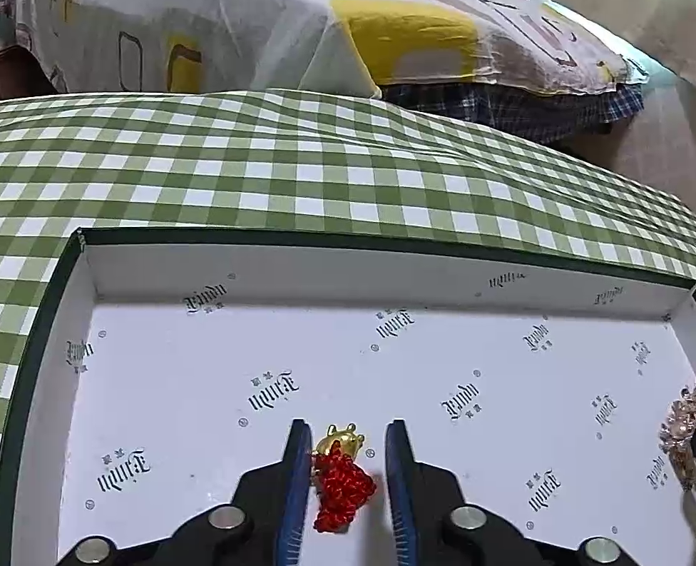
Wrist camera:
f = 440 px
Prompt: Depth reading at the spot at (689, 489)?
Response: 0.151m.

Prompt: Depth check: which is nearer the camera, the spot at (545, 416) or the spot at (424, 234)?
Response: The spot at (545, 416).

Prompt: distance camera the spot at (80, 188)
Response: 0.204m.

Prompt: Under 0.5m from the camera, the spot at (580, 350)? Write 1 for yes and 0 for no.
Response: 1

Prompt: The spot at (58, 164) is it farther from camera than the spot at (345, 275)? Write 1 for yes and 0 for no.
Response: 1

